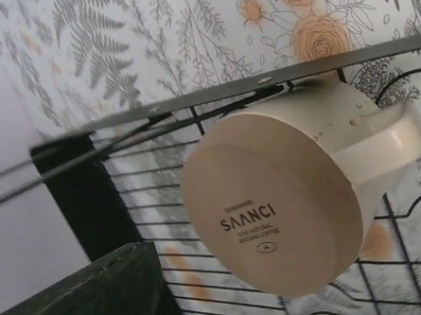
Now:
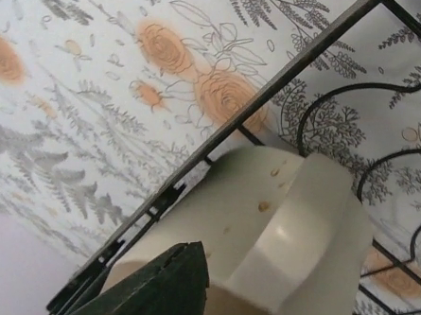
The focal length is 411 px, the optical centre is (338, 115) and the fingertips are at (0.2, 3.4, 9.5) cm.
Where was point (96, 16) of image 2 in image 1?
out of view
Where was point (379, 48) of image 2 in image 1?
out of view
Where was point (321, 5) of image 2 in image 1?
out of view
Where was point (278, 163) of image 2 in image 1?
[362, 101]
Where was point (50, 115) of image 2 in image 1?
out of view
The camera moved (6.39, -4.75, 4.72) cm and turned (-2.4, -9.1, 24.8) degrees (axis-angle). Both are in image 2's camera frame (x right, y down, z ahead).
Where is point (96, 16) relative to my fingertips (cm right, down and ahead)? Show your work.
Same point in image 1: out of view, so can't triangulate
Depth by eye ~ 20.2 cm
Right of the camera ~ -12.1 cm
Down from the camera ~ -4.9 cm
Offset = (right, down, depth) - fingertips = (-12.1, -4.9, 20.2) - (0.2, 3.4, 9.5) = (-12.3, -8.3, 10.7) cm
Would the fingertips close on that exact spot? no
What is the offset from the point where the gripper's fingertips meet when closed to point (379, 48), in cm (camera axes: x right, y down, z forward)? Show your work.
Same point in image 1: out of view, so can't triangulate
Depth by eye ~ 15.9 cm
Right of the camera = (x - centre x) * depth / focal length = (379 - 338) * 15.9 / 411 = 1.6 cm
Down from the camera = (y - centre y) * depth / focal length = (48 - 115) * 15.9 / 411 = -2.6 cm
Offset = (right, down, depth) - fingertips = (1.6, -2.6, 15.9) - (0.2, 3.4, 9.5) = (1.4, -6.0, 6.4) cm
Would the fingertips close on that exact spot? no
